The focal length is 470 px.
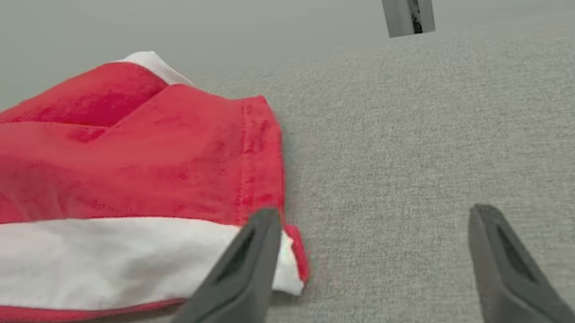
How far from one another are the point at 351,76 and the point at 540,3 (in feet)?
1.193

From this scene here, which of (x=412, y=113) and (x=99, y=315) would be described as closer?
(x=99, y=315)

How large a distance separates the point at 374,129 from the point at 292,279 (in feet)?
0.322

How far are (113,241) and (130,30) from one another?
57.7 centimetres

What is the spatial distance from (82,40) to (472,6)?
1.797 ft

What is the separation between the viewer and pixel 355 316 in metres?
0.154

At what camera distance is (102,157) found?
20.6cm

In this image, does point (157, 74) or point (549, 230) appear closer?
point (549, 230)

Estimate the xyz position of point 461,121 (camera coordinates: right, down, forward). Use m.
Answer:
(0.084, -0.019, 0.216)

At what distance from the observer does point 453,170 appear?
19.1 centimetres

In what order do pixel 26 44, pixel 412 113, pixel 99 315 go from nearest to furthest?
pixel 99 315, pixel 412 113, pixel 26 44

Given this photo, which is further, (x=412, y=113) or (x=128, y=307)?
(x=412, y=113)

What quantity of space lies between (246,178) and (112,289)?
6.6 cm

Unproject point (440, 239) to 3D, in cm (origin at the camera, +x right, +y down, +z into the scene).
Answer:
(5.6, 2.9, 16.5)

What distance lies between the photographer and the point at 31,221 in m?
0.196

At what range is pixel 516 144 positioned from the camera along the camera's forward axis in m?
0.191

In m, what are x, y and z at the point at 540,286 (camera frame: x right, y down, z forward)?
(0.045, 0.023, 0.079)

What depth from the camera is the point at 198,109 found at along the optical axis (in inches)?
9.28

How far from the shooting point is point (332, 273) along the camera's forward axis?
171 mm

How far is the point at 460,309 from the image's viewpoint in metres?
0.141

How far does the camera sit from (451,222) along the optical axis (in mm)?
169

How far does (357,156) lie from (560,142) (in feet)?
0.299

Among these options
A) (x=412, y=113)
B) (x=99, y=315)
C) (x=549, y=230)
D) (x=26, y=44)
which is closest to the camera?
(x=549, y=230)
